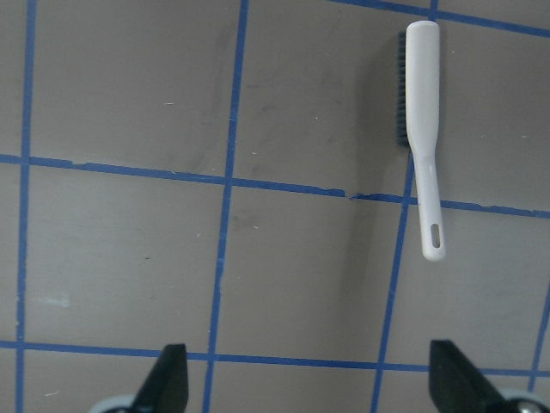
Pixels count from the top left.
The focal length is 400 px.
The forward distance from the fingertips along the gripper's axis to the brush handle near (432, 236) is 316 mm.
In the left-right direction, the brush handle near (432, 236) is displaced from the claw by 171 mm right.
